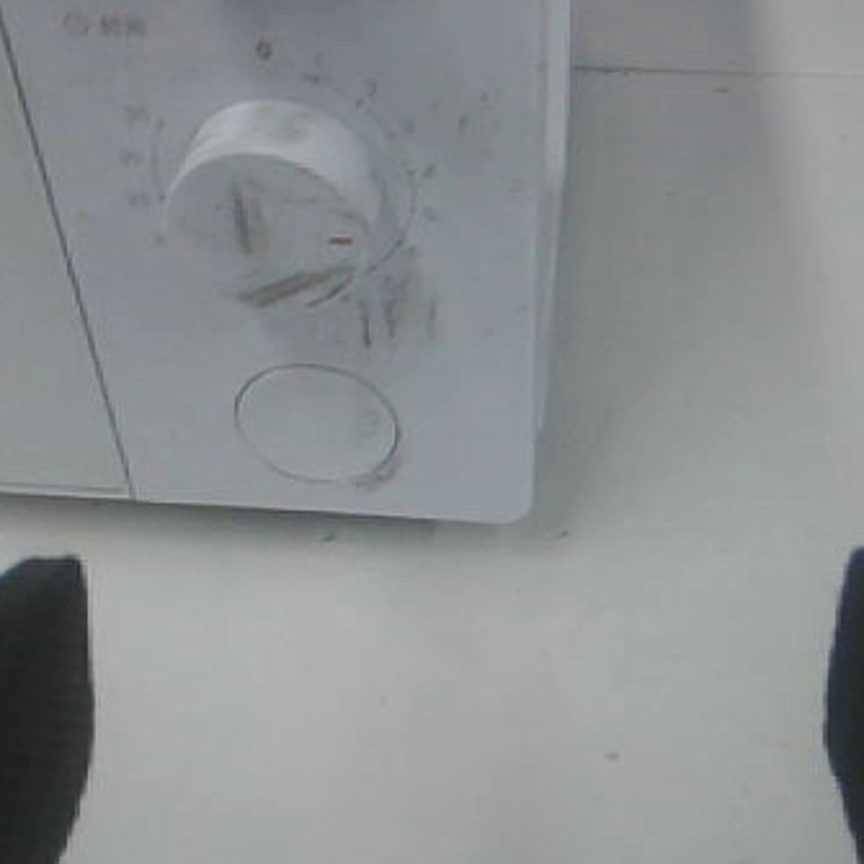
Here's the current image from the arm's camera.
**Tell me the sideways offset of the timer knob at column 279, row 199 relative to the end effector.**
Left 2.8cm

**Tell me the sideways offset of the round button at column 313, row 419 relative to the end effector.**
Left 2.8cm

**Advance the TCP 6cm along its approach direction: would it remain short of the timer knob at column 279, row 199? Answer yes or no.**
Yes

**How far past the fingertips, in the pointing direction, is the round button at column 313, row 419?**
About 15.1cm

